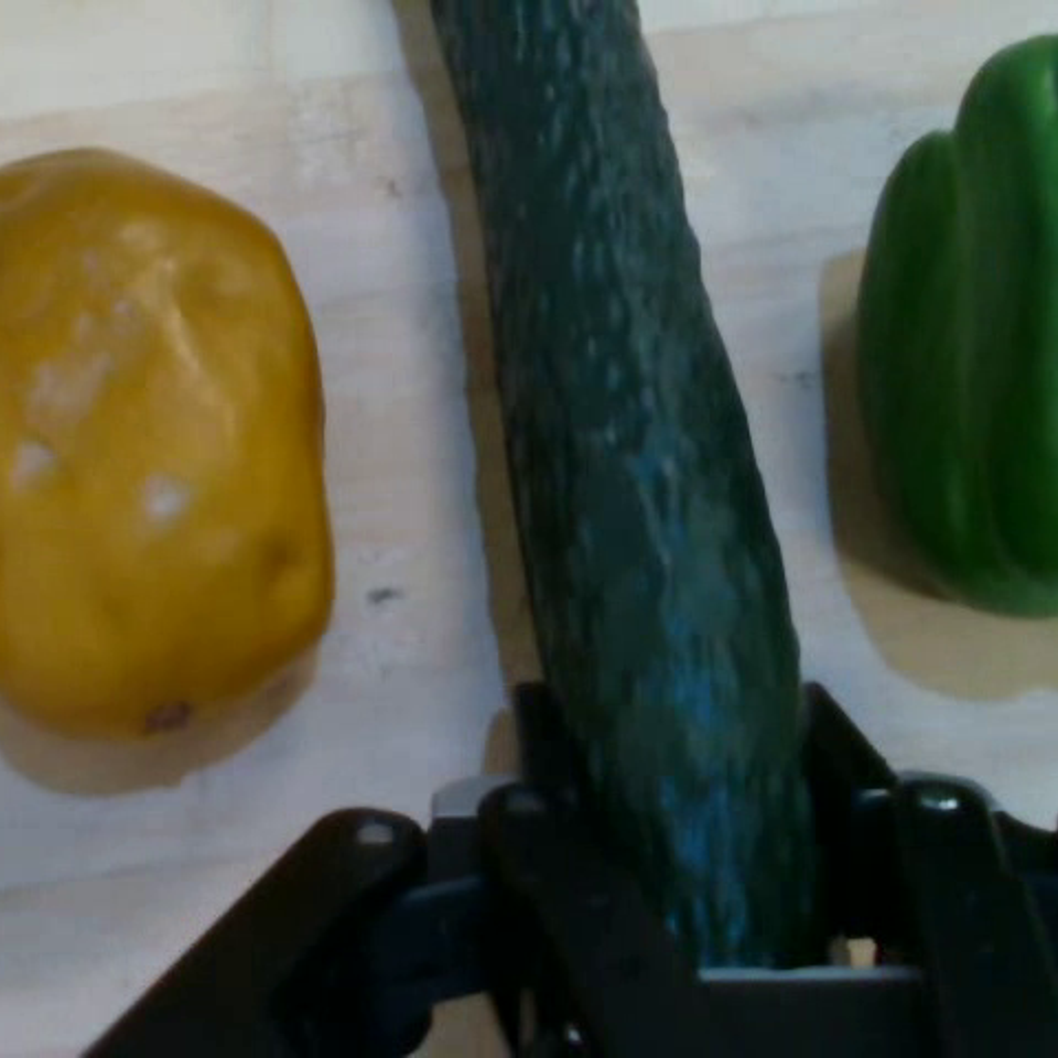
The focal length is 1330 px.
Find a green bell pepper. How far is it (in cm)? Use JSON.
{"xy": [1012, 331], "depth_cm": 18.0}
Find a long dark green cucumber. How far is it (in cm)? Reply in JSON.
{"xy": [627, 441], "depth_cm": 17.7}
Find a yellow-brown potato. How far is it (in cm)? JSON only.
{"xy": [122, 441], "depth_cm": 17.3}
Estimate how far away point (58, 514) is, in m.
0.170
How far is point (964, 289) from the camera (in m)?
0.191
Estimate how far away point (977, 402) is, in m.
0.186
